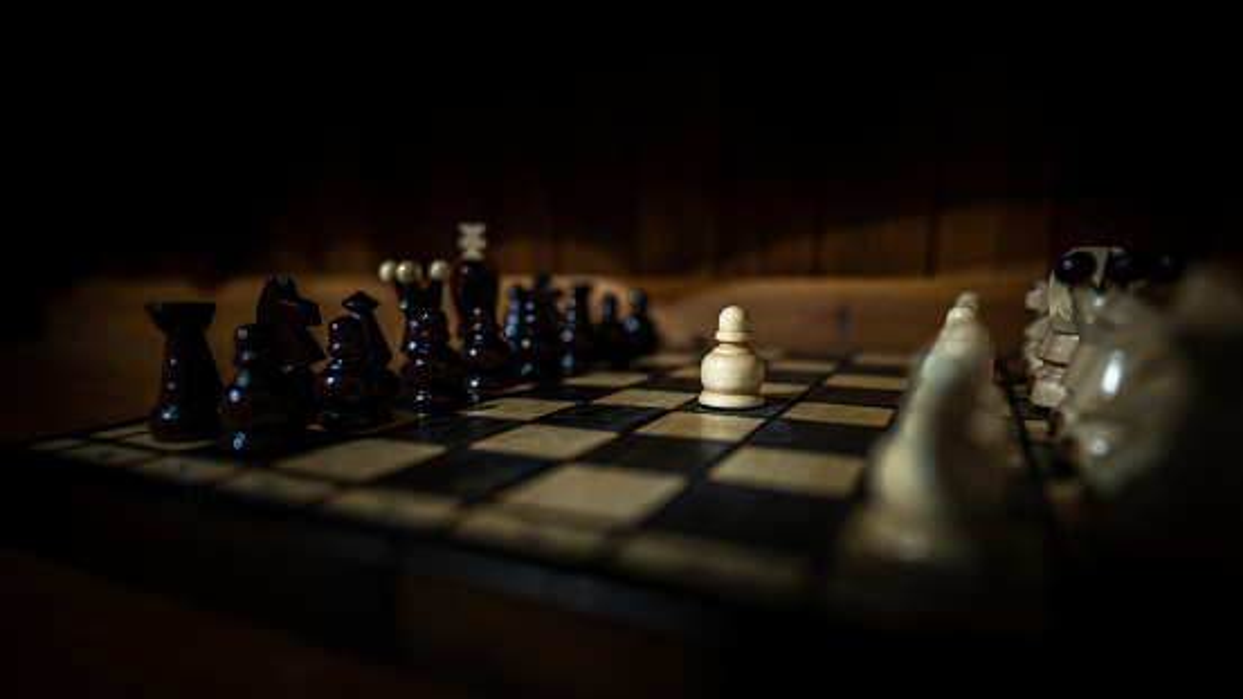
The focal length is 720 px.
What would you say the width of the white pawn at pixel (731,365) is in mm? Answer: 24 mm
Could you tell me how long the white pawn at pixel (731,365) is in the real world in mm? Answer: 39 mm
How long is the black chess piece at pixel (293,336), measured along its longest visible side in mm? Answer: 52 mm
